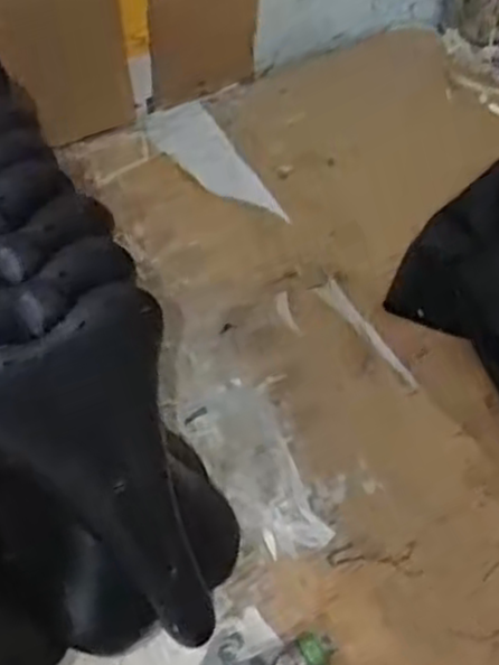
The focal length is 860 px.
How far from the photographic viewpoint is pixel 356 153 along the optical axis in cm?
104.0

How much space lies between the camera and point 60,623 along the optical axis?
23.44 inches

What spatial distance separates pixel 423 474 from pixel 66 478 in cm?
29.3

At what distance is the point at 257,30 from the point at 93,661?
0.70 m

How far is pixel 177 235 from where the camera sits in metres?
0.82

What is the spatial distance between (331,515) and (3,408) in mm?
276

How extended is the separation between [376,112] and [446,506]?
535mm

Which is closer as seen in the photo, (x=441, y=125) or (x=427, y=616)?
(x=427, y=616)

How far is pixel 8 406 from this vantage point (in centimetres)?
51.8

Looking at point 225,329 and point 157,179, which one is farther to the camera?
point 157,179

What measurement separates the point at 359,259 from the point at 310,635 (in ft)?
1.24

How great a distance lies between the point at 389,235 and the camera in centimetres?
102.5

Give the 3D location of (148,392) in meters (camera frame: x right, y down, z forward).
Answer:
(-0.066, 0.040, 0.562)

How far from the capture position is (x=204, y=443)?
70.2 centimetres

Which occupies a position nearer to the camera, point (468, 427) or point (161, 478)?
point (161, 478)

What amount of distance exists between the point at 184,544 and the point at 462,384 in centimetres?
29.3

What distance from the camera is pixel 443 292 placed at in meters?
0.79

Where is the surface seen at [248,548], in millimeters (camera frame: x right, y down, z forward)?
(0, 165, 648)

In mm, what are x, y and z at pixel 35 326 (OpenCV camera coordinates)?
(-131, -3, 529)

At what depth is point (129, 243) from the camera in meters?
0.83

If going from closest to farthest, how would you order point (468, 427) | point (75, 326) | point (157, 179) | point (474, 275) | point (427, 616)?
point (75, 326) < point (427, 616) < point (468, 427) < point (474, 275) < point (157, 179)

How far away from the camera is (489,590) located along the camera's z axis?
2.046 ft

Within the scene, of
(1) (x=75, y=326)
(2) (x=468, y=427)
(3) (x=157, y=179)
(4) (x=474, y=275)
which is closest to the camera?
(1) (x=75, y=326)
